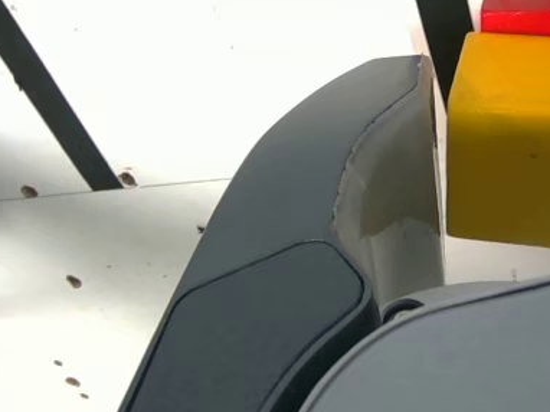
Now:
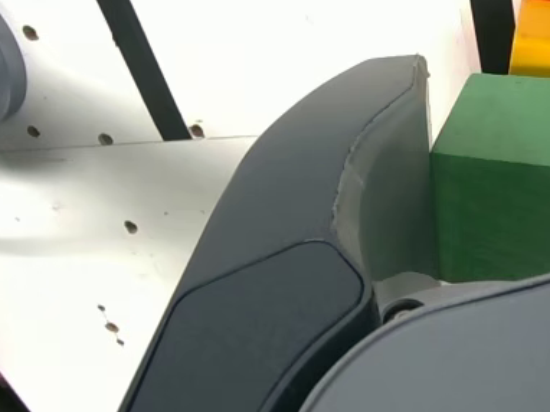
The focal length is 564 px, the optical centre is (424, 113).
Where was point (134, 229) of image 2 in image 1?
[78, 284]
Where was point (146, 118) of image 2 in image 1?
[69, 168]
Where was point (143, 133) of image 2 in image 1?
[68, 183]
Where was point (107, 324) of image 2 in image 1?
[67, 379]
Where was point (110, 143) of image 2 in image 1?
[34, 195]
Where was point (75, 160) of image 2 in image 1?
[1, 215]
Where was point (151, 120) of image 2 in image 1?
[75, 169]
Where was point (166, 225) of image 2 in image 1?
[112, 278]
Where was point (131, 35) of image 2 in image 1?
[36, 77]
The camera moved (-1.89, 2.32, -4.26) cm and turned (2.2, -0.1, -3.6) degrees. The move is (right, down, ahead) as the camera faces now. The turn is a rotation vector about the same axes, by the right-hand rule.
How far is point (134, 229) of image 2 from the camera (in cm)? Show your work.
Same point in image 1: (78, 284)
Lens distortion: small
With the camera's turn undone = (78, 284) rotated by (-2.2, 0.1, 3.6) degrees = (64, 285)
Parallax in x = 64 − 134 = -70 px
Pixels from centre = 64 − 424 = -360 px
Depth = (focal length × move right − pixels from centre × move ahead) / parallax = (564 × (-1.89) − (-360) × (-4.26)) / (-70) = (-1065.96 − 1533.6) / (-70) = -2599.56 / (-70) = 37.1 cm
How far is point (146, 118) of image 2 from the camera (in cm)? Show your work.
Same point in image 1: (69, 168)
Lens distortion: small
With the camera's turn undone = (69, 168) rotated by (-2.2, 0.1, 3.6) degrees = (66, 167)
Parallax in x = 66 − 146 = -80 px
Pixels from centre = 66 − 424 = -358 px
Depth = (focal length × move right − pixels from centre × move ahead) / parallax = (564 × (-1.89) − (-358) × (-4.26)) / (-80) = (-1065.96 − 1525.08) / (-80) = -2591.04 / (-80) = 32.4 cm
